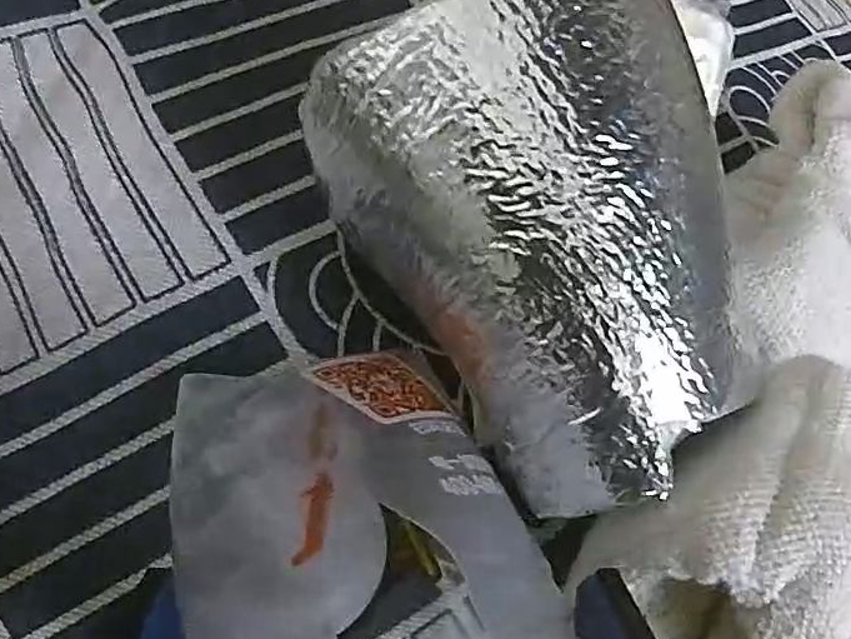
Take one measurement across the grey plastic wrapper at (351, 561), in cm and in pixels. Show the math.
Physical size ≈ 5.3 cm
Edge pixels: (181, 623), (511, 505)
Size in the image = sqrt((511 - 181)^2 + (623 - 505)^2) = 350 px
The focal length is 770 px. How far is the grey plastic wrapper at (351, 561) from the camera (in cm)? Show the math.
Depth = focal length * physical size / size in the image = 770 * 5.3 / 350 = 11.7 cm
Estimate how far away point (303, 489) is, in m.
0.12
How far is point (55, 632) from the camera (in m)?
0.12
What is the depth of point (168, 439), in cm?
13.6
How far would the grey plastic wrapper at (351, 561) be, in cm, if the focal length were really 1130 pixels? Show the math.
Depth = focal length * physical size / size in the image = 1130 * 5.3 / 350 = 17.1 cm
